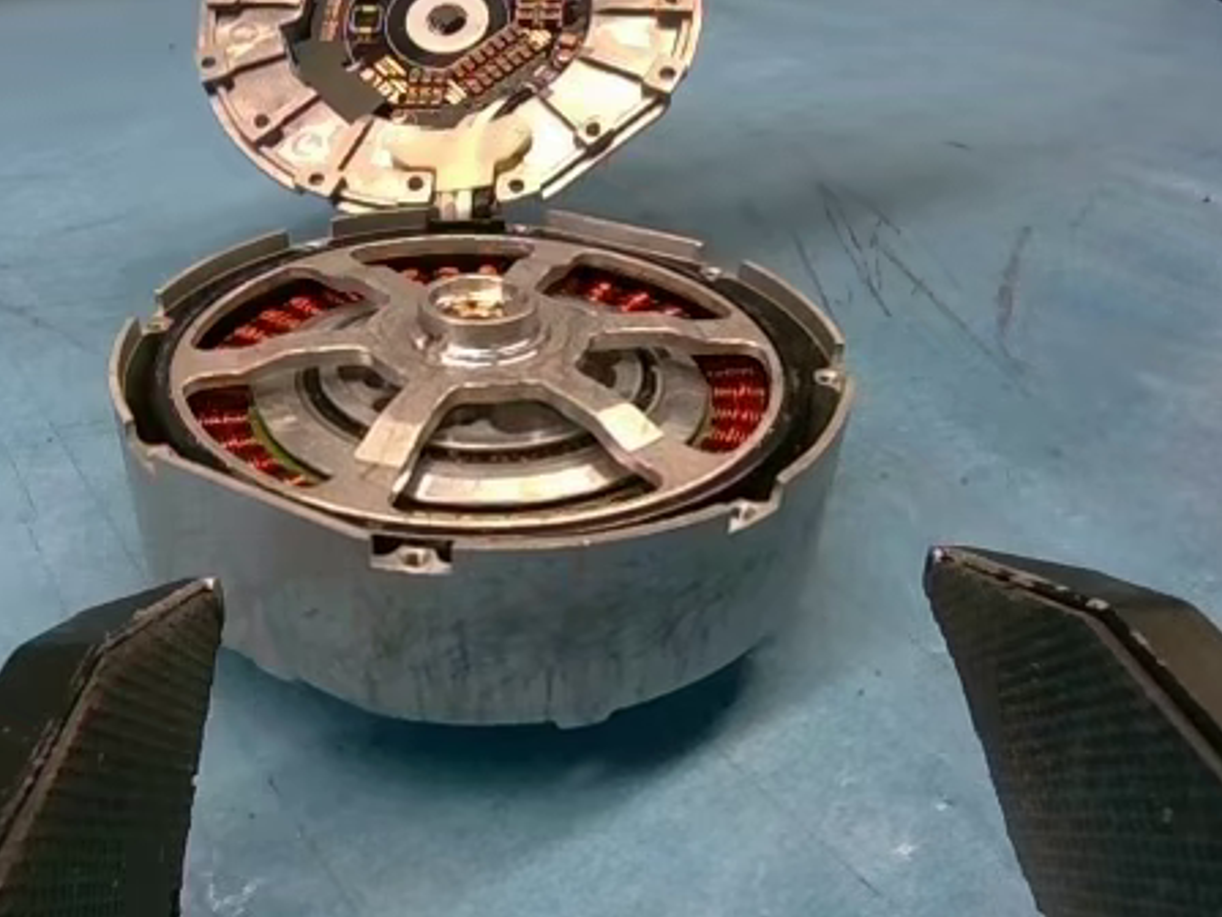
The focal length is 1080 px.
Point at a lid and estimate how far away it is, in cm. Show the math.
Position in the image: (454, 17)
Edge pixels: (203, 19), (699, 19)
Span in the image = 699 - 203 = 496 px
True span: about 9.2 cm
Depth = focal length * true span / span in the image = 1080 * 9.2 / 496 = 20.0 cm
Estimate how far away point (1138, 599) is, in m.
0.080
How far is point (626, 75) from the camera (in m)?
0.192
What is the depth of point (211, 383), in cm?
14.5
